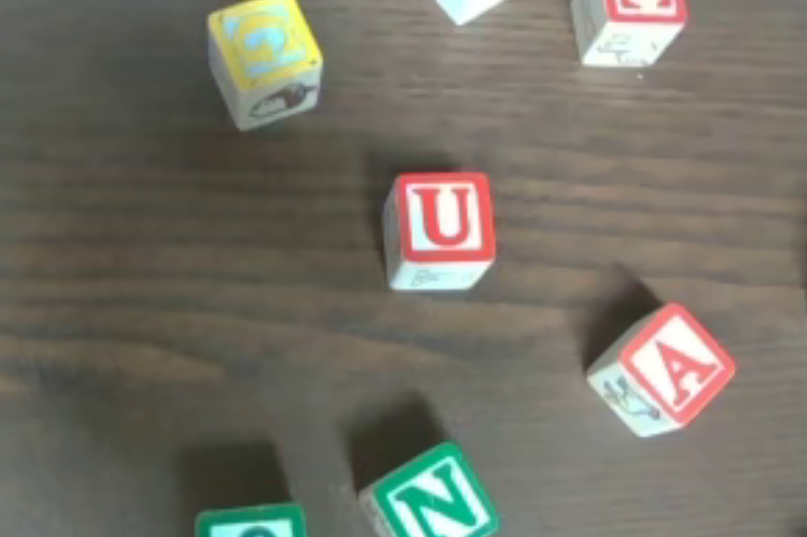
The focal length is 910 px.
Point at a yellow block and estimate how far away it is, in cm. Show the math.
Pixel: (265, 59)
Opposite edges: (245, 0), (286, 118)
Apparent size = √((286 - 245)² + (118 - 0)²) = 125 px
Actual size ≈ 4.1 cm
Depth = focal length × actual size / apparent size = 910 × 4.1 / 125 = 29.8 cm
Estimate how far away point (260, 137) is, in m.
0.320
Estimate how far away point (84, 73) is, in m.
0.317
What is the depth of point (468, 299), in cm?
31.4
